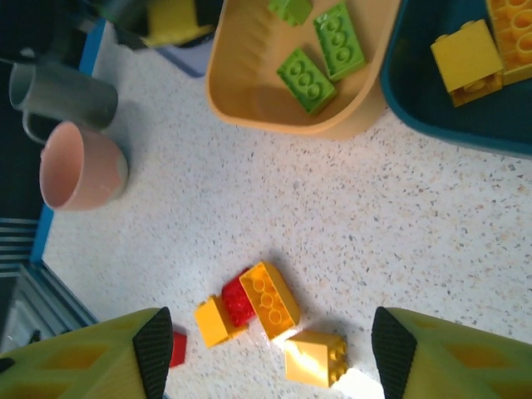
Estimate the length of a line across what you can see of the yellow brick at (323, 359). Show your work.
Physical span ≈ 4.9 cm
Opposite edges: (285, 353), (346, 363)
Apparent span = √((346 - 285)² + (363 - 353)²) = 62 px
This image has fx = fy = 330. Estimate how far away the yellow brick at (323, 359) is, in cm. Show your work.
Distance = focal length · physical span / apparent span = 330 · 4.9 / 62 = 26.1 cm
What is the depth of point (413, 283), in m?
0.246
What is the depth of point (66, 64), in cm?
58.7
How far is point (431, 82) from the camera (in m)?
0.246
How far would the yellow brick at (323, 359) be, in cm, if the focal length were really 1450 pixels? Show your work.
Distance = focal length · physical span / apparent span = 1450 · 4.9 / 62 = 114.6 cm
